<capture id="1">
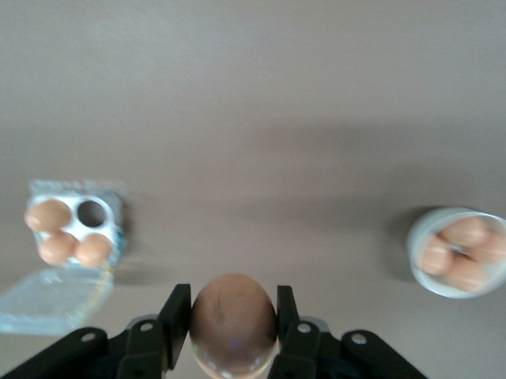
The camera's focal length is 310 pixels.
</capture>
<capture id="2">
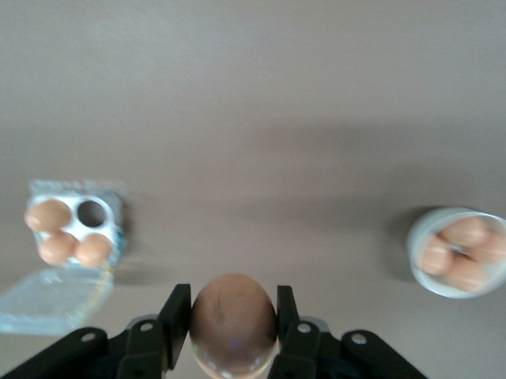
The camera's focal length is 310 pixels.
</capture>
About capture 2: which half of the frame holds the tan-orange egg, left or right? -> left
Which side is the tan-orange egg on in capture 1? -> left
